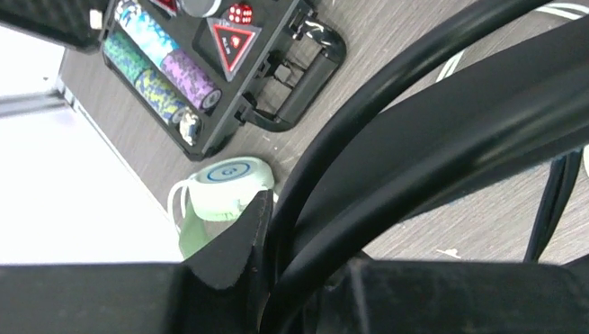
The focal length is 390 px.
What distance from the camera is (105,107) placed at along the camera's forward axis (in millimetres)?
632

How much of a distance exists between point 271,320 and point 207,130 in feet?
1.304

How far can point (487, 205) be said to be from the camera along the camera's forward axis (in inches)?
14.78

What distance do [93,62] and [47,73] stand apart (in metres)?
0.139

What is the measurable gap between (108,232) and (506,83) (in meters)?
0.682

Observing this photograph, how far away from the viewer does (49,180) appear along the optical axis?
64.0 cm

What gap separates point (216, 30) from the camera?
1.353 ft

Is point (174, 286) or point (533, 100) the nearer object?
point (174, 286)

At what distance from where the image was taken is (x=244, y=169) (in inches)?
17.98

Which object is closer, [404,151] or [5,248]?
[404,151]

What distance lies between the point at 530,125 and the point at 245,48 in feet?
1.233

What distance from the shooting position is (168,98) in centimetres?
46.2

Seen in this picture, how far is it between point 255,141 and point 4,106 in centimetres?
48.2

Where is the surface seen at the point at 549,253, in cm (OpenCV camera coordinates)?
(23.5, 7.9, 36.0)

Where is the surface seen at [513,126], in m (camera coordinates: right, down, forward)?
(0.032, -0.006, 0.057)

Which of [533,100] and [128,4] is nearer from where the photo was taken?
[533,100]

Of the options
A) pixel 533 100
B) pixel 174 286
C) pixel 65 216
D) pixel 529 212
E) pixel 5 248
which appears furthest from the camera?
pixel 65 216

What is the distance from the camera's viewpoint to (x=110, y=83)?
1.995ft

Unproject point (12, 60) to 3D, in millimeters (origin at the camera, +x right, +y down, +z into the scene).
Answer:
(-459, -172, 614)

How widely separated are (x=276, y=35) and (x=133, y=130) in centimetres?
34.4

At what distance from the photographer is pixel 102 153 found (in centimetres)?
72.1

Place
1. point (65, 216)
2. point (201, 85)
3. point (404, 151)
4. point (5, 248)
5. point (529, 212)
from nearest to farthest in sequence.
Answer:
point (404, 151), point (529, 212), point (201, 85), point (5, 248), point (65, 216)

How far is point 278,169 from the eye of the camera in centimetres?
48.9
